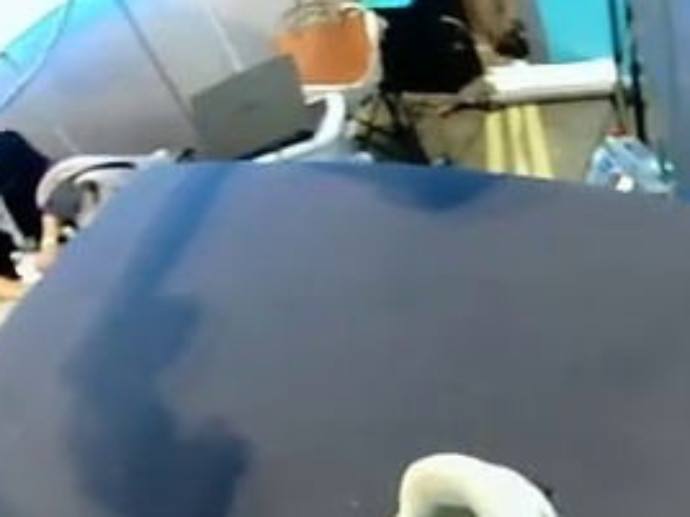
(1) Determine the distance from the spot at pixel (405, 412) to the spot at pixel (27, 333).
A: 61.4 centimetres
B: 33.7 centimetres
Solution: A
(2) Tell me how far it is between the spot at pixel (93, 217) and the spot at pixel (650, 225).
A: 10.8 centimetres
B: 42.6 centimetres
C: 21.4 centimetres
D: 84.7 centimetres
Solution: D
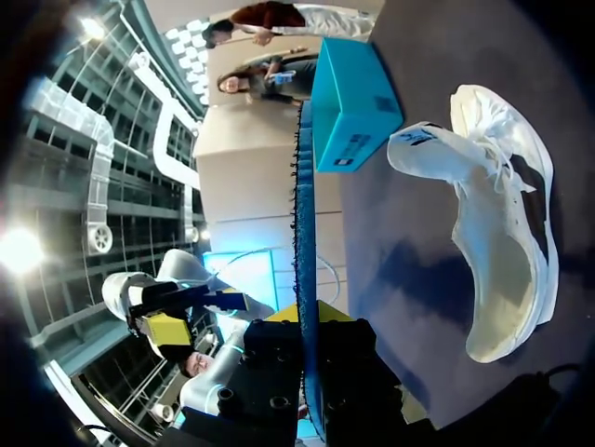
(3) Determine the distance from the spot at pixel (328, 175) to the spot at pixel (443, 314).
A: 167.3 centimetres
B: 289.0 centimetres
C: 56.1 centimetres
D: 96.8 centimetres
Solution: A
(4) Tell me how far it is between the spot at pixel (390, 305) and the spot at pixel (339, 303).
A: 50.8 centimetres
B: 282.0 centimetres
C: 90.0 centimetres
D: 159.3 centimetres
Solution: D
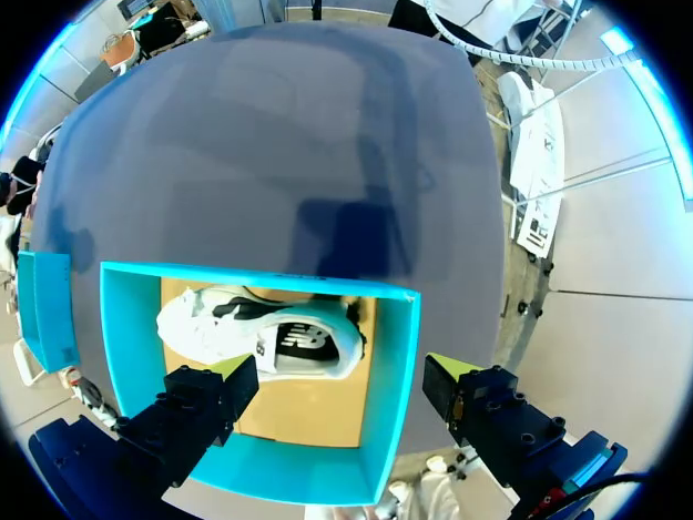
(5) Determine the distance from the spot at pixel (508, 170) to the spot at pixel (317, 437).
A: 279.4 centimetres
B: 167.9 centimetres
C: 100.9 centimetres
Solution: B
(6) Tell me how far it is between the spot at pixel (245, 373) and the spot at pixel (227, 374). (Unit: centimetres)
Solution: 1.3 centimetres
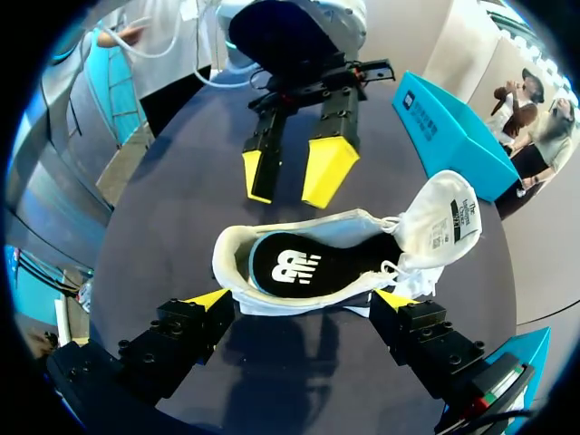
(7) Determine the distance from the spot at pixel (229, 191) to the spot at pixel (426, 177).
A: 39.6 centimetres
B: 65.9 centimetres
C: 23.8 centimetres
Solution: A
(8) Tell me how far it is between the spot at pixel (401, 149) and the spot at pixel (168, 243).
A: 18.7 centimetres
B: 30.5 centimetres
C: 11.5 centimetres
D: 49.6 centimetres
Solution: D
